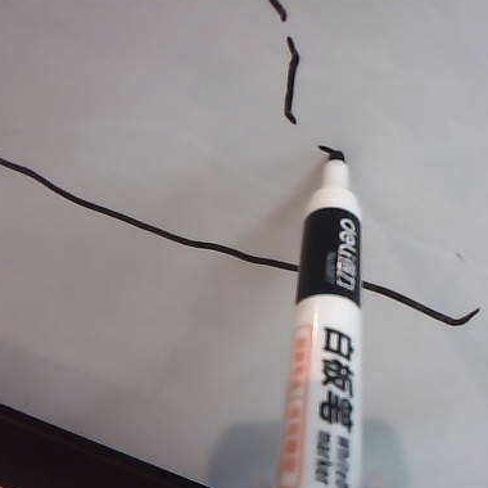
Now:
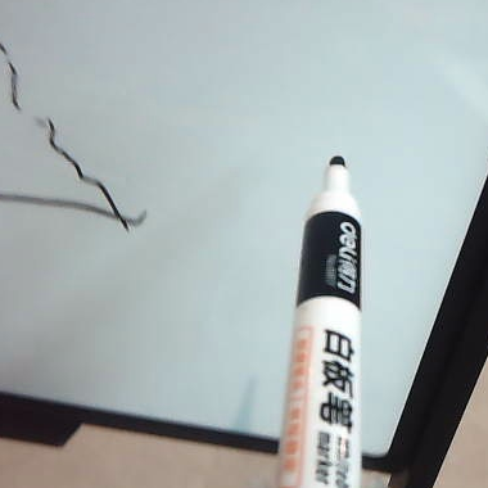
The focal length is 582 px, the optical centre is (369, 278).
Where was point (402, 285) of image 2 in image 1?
out of view
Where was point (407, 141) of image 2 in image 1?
out of view
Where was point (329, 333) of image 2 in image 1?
moved
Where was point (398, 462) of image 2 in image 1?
out of view
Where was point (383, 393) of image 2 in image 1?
out of view
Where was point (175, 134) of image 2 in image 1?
out of view
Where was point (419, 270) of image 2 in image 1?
out of view
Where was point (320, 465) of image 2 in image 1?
moved
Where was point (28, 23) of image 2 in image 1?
out of view
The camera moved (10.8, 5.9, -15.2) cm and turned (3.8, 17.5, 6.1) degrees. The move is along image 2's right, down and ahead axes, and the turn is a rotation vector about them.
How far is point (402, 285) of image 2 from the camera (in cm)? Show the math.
Match in image 1: out of view, so can't triangulate
Depth ≈ 36.3 cm
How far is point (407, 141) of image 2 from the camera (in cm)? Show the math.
Match in image 1: out of view, so can't triangulate
Depth ≈ 31.7 cm
